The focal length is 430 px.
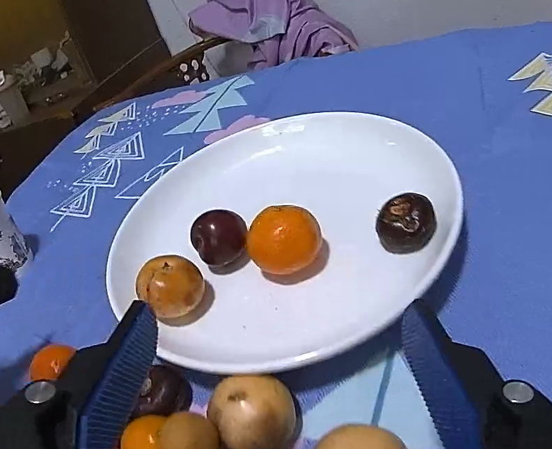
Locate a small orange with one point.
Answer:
[53,361]

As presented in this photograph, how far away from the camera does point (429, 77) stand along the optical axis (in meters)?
0.44

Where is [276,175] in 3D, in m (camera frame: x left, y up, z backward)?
(-0.001, 0.043, -0.375)

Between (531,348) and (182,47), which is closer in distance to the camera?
(531,348)

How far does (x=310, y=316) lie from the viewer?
0.835 ft

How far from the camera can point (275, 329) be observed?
0.25 meters

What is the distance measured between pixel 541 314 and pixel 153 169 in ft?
1.36

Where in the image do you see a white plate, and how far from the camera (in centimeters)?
(335, 153), 36.2 centimeters

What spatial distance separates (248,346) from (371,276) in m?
0.09

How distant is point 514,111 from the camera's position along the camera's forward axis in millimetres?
349

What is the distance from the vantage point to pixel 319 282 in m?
0.27

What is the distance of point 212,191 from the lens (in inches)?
14.98

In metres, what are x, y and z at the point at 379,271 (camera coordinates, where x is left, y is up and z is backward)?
(-0.065, -0.030, -0.264)

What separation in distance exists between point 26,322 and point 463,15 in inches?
52.95

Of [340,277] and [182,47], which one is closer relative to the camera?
[340,277]

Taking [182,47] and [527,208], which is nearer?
[527,208]

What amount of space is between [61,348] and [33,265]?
20.1cm

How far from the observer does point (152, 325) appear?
117mm

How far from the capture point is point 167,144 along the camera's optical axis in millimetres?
515

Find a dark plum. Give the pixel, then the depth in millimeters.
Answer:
[218,236], 290 millimeters

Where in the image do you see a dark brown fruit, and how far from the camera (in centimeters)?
(405,222), 25.6 centimeters
